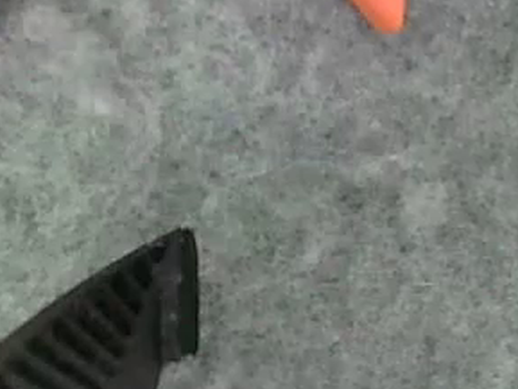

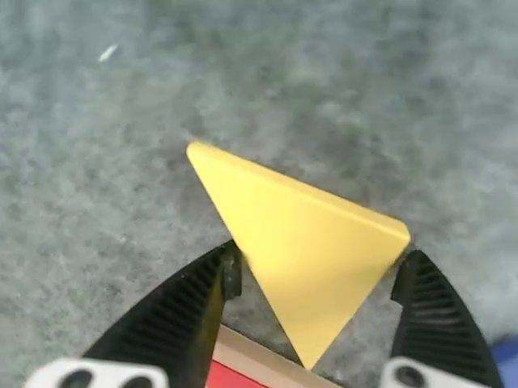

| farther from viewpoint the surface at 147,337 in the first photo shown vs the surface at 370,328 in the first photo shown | The surface at 370,328 in the first photo shown. |
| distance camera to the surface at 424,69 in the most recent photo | 9.2 cm. |
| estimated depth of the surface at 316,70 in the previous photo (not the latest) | 13.0 cm. |
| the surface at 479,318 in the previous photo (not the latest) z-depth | 14.7 cm. |
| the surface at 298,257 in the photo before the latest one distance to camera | 13.6 cm. |
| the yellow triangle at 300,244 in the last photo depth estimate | 11.3 cm. |
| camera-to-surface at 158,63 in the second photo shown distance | 9.8 cm. |
